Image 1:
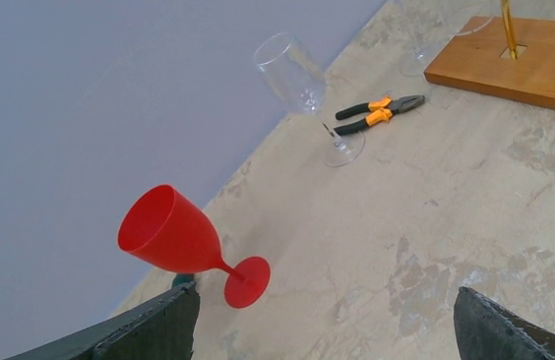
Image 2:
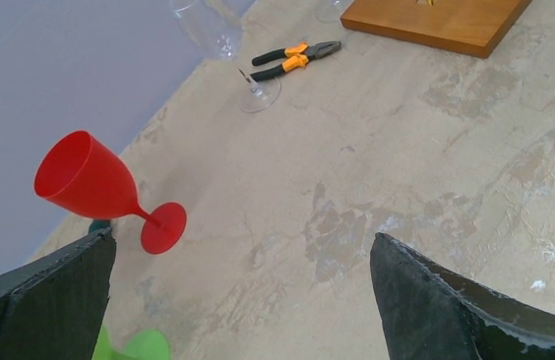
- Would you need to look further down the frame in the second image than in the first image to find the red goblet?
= no
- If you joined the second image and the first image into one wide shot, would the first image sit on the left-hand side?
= yes
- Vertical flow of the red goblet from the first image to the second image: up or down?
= up
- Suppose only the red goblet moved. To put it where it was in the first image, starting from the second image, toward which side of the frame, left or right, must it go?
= right
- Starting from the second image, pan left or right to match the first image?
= left
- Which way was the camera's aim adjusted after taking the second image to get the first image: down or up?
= up
